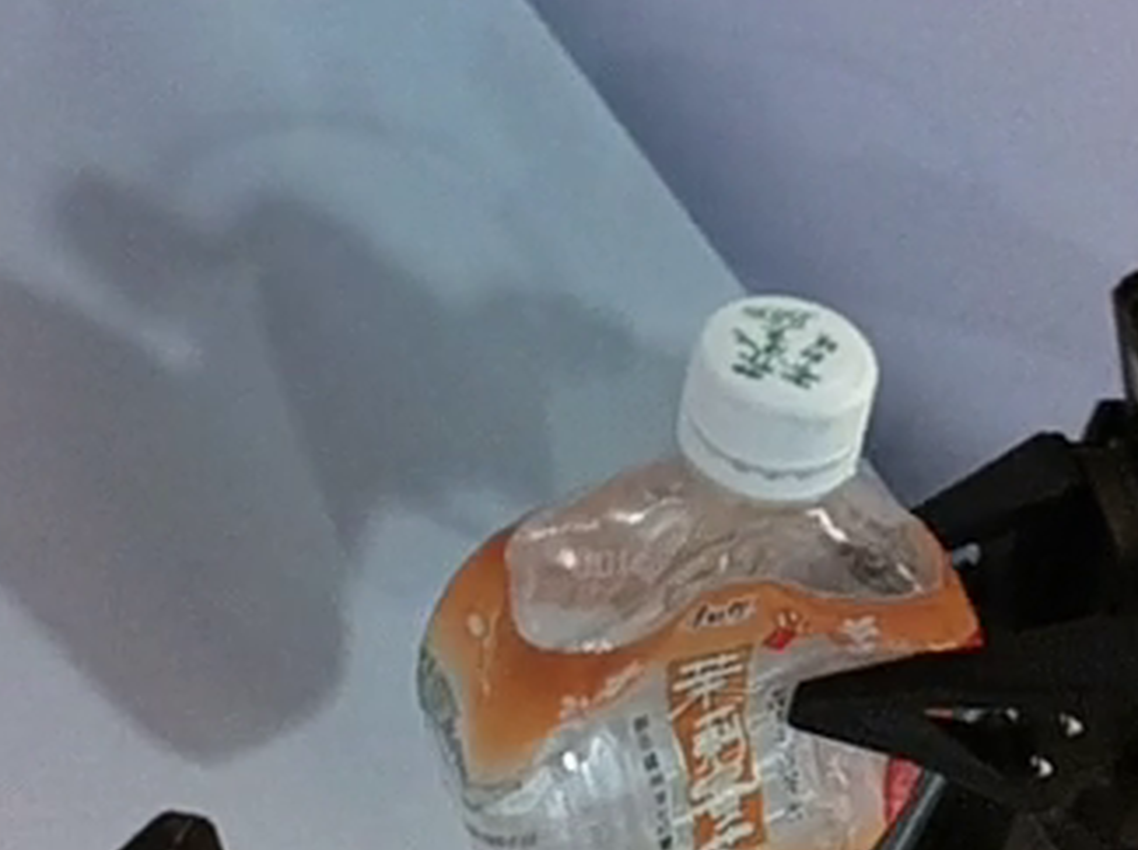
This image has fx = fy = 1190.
Estimate the white cap at <782, 376>'s real width, not how big it looks in the image.

29 mm

